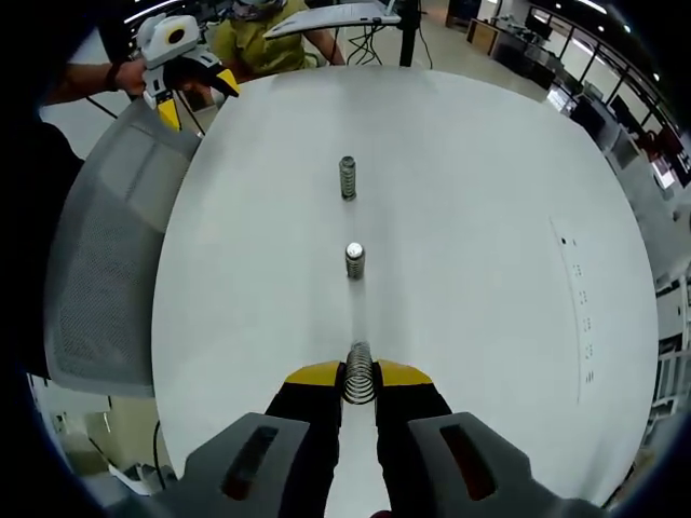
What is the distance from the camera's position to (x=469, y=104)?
34.4 centimetres

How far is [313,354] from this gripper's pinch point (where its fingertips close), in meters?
0.086

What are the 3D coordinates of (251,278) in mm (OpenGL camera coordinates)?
(-109, -16, -221)

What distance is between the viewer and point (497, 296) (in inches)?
8.47

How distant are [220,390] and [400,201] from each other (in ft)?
0.943

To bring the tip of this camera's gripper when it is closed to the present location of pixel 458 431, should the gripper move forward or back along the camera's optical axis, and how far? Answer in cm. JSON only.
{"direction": "back", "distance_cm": 7.6}

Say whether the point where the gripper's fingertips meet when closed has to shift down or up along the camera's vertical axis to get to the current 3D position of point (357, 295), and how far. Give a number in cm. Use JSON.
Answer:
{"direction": "up", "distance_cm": 3.2}

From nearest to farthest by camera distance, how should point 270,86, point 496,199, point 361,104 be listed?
1. point 496,199
2. point 361,104
3. point 270,86

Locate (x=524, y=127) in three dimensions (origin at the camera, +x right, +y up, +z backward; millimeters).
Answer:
(375, 302, -335)

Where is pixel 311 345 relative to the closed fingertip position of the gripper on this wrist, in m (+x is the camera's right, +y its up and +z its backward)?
(-0.044, -0.014, -0.075)

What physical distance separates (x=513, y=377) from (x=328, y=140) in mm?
379

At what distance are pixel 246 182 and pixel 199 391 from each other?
0.262 meters

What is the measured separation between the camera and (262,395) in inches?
7.17

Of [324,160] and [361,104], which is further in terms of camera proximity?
[361,104]

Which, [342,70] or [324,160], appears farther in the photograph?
[342,70]

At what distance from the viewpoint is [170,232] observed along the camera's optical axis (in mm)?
243

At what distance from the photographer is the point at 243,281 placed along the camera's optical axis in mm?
220

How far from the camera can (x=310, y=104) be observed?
12.84 inches

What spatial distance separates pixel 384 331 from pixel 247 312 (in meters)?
0.137

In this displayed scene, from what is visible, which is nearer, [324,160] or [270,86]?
[324,160]

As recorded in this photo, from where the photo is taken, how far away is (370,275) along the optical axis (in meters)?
0.223

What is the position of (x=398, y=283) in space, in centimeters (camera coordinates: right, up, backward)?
(4.3, -1.9, -22.0)

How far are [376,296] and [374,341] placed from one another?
0.043 meters

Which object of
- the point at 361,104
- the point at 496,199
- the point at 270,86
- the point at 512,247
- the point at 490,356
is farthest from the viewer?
the point at 270,86

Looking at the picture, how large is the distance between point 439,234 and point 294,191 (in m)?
0.176

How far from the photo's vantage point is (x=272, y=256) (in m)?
0.230

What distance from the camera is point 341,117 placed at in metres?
0.309
